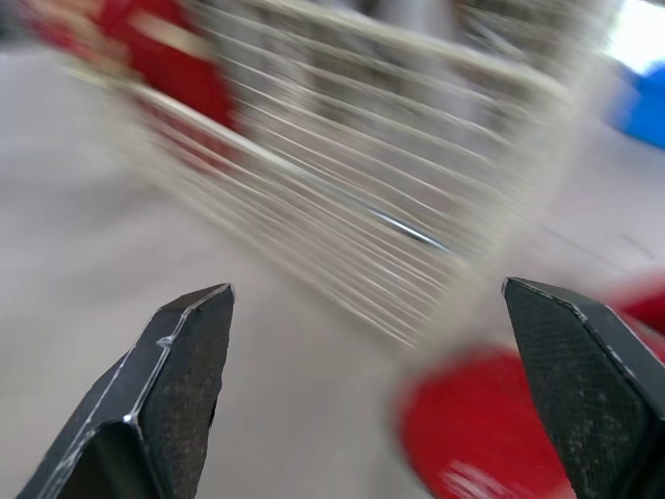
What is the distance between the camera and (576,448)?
0.071 meters

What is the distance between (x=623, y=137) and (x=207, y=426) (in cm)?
46.2

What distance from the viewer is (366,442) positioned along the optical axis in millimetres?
190

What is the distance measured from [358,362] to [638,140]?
0.373 metres

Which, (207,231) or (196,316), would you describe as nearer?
(196,316)

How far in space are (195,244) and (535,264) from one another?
0.720ft

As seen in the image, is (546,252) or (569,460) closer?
(569,460)

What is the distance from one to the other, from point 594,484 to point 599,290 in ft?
0.716

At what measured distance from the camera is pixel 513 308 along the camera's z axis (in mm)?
97

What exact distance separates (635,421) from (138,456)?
0.072 meters

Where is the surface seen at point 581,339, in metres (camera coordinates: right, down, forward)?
(0.044, 0.016, 0.070)

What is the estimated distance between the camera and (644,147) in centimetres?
38.3

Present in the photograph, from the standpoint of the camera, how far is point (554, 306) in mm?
79

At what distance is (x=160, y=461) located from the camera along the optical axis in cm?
6.1

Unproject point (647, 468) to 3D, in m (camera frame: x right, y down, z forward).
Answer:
(0.046, 0.031, 0.058)

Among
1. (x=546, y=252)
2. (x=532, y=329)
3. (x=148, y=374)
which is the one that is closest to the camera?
(x=148, y=374)

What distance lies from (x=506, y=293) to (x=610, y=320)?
1.21 inches

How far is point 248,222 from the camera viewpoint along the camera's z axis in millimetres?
285

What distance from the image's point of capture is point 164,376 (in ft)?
0.209

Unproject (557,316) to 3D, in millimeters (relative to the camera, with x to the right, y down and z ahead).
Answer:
(43, 13, 78)

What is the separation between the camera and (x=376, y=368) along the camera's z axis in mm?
217

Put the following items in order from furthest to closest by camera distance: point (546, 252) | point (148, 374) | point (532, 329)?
point (546, 252)
point (532, 329)
point (148, 374)

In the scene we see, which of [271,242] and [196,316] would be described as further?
[271,242]
